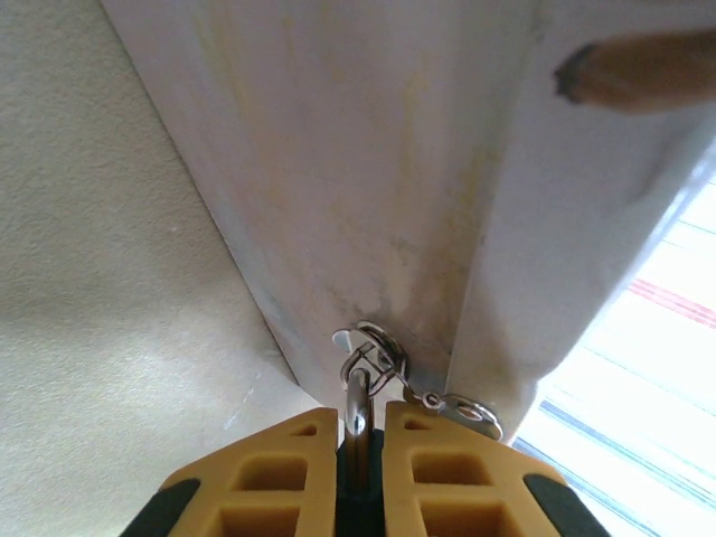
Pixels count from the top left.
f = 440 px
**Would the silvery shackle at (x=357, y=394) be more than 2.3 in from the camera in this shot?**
yep

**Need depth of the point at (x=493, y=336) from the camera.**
I'd say 0.071 m.

